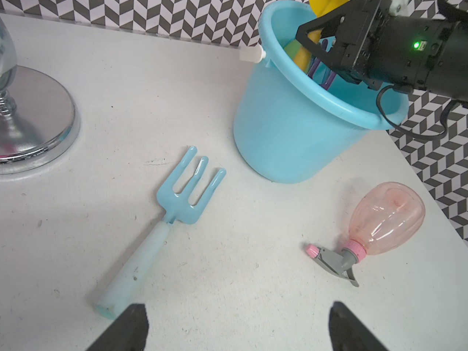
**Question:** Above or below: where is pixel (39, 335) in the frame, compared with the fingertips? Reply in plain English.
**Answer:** In the frame, pixel (39, 335) is below the fingertips.

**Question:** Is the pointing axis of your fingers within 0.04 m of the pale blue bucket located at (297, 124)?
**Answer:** no

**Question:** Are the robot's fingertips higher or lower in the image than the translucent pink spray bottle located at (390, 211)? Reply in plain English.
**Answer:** In the image, the robot's fingertips appear lower than the translucent pink spray bottle located at (390, 211).

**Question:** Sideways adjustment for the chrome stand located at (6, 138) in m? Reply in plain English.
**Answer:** Taken left-right from the claw, the chrome stand located at (6, 138) is located 0.242 m left.

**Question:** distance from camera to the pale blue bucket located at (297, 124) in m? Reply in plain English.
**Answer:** In camera coordinates, the pale blue bucket located at (297, 124) has a depth of 0.303 m.

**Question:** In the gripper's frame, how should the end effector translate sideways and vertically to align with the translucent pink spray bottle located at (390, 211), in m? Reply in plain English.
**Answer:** The in-plane displacement from the gripper axis to the translucent pink spray bottle located at (390, 211) amounts to 0.262 m right and 0.143 m down.

